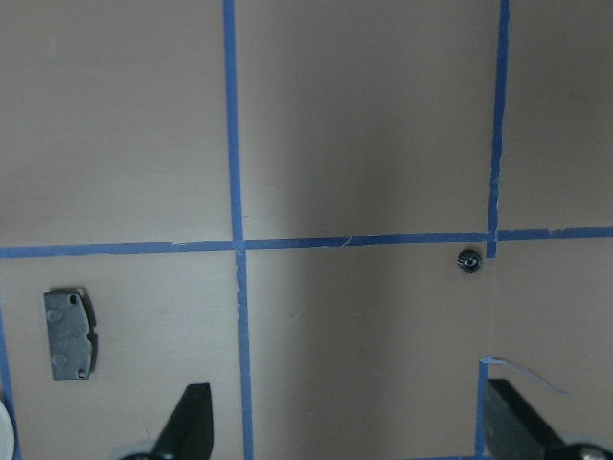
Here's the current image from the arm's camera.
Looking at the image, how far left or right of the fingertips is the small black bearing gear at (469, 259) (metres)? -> My estimate is 0.139 m to the right.
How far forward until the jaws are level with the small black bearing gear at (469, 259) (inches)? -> Approx. 10.6 in.
